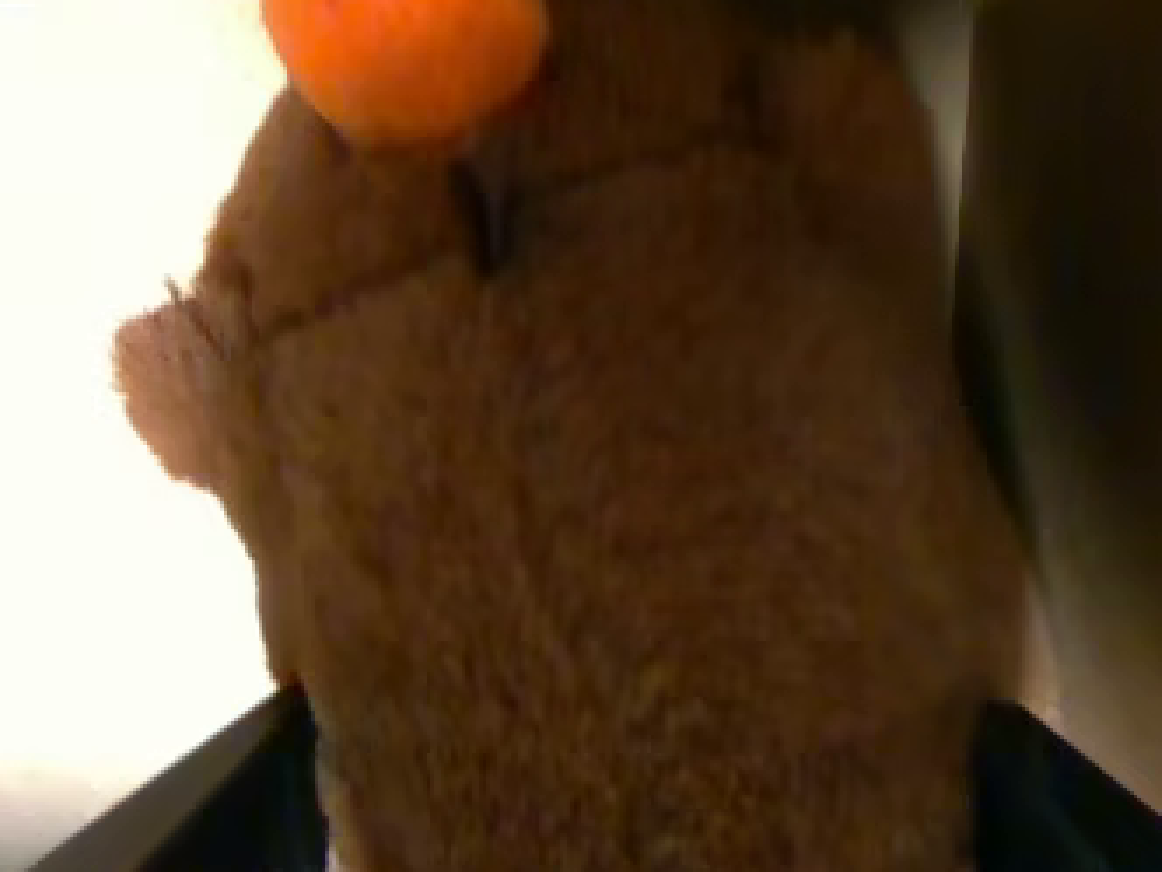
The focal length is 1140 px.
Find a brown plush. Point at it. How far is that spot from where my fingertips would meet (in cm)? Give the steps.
Where the fingertips would meet: at (638, 787), depth ≈ 9.5 cm
Brown plush: at (554, 397), depth ≈ 8.8 cm
Forward = object depth − fingertip depth = 8.8 − 9.5 = -0.7 cm
Right of the fingertips ≈ -0.6 cm
Down from the fingertips ≈ -3.3 cm
Straight-line distance = √(forward² + right² + down²) = √((-0.7)² + (-0.6)² + (-3.3)²) = 3.4 cm
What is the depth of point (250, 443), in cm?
9.4
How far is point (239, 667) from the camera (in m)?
0.172
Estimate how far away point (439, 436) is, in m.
0.088
